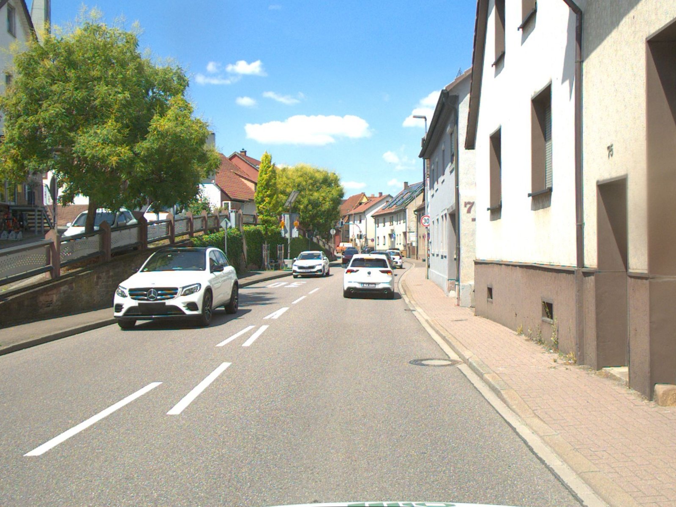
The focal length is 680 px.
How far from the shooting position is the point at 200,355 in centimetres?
1021

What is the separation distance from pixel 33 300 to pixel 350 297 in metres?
10.9

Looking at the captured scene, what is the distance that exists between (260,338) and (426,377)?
446cm

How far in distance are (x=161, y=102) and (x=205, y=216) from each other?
13.3 meters

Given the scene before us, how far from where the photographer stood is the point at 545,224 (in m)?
10.5

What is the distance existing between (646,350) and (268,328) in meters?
8.28

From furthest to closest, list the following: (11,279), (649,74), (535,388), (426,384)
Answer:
1. (11,279)
2. (426,384)
3. (535,388)
4. (649,74)

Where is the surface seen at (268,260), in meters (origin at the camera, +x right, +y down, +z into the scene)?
(-4.74, 0.48, 46.58)

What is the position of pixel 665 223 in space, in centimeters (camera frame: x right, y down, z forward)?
(323, -29, 661)

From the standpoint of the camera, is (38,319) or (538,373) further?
(38,319)

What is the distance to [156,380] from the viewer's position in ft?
27.1

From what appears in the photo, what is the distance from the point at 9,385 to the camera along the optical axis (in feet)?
27.8

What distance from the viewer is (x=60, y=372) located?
9.21 metres

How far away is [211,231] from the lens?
34.5 meters

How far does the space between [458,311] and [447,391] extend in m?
10.8

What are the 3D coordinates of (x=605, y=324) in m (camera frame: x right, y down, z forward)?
(3.19, 0.81, 8.04)

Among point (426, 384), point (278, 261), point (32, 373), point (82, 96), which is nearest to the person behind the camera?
point (426, 384)

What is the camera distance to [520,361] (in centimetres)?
919

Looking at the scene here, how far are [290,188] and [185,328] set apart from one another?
47.4m

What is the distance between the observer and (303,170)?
205ft

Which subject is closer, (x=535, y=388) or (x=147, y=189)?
(x=535, y=388)

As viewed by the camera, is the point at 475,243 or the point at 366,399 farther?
the point at 475,243

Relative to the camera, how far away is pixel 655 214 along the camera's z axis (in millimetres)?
6576
